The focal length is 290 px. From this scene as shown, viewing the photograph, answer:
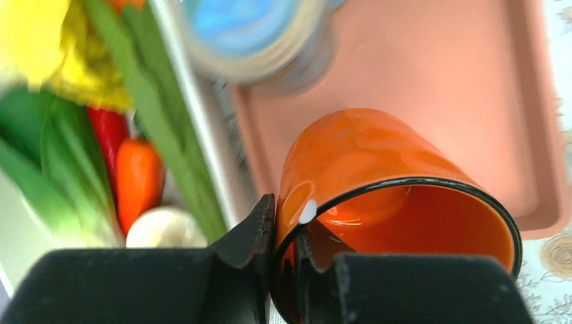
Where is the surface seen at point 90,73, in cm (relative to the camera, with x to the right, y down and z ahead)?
(-15.8, -7.3, 23.1)

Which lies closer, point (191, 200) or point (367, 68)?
point (367, 68)

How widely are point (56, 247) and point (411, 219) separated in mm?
388

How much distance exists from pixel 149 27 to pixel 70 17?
0.053 m

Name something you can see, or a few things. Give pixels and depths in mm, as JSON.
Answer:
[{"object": "pink tray", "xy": [465, 81], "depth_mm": 226}, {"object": "orange mug", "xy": [378, 175], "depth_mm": 94}]

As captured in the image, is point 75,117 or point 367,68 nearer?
point 367,68

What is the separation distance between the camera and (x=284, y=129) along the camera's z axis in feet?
0.871

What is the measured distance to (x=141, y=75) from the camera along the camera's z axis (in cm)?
22.8

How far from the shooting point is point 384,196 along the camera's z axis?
164 mm

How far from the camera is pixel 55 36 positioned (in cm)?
20.8

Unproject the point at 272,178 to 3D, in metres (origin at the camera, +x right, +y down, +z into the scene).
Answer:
(-0.014, 0.013, 0.274)

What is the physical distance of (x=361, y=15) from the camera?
237 mm

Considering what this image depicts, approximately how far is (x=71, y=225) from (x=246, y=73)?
24.1cm

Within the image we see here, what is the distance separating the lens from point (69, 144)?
266 millimetres

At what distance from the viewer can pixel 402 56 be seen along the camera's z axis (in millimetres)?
234

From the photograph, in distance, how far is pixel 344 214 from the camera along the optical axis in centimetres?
16.8

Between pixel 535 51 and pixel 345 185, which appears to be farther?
pixel 535 51

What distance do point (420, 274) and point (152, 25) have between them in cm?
26.0
